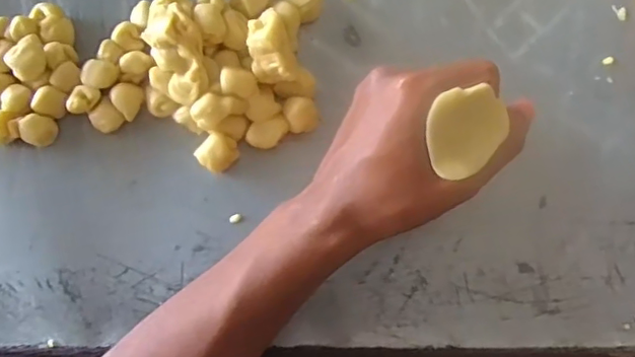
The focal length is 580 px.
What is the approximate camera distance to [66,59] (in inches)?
13.74

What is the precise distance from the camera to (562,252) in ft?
1.190

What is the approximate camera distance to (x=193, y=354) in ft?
0.918

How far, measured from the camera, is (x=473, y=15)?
0.394m

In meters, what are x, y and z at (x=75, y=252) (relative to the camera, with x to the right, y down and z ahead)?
(-0.148, 0.044, 0.344)

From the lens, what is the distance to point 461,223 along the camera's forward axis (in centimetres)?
36.2

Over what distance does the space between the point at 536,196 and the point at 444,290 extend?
80 mm

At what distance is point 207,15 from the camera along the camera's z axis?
1.133 feet

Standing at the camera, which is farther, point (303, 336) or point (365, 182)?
point (303, 336)

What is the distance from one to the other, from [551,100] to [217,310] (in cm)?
24.5

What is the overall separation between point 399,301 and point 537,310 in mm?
77

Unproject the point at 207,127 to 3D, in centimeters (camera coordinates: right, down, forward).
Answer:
(-6.8, -3.2, 34.8)

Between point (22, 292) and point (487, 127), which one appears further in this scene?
point (22, 292)

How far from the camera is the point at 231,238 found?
353 millimetres

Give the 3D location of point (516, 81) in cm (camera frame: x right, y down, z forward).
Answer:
(12.5, -6.3, 38.2)

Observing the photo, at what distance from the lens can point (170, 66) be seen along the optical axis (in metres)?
0.346

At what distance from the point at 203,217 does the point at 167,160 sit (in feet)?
0.141

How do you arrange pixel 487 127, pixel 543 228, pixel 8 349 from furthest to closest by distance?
pixel 543 228, pixel 8 349, pixel 487 127

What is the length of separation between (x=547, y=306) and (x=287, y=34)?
0.720 ft

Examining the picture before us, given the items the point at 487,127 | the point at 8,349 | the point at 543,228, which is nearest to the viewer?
the point at 487,127

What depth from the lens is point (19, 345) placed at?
330 millimetres

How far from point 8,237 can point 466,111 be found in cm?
27.7

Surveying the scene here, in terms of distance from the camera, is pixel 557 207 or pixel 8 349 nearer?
pixel 8 349
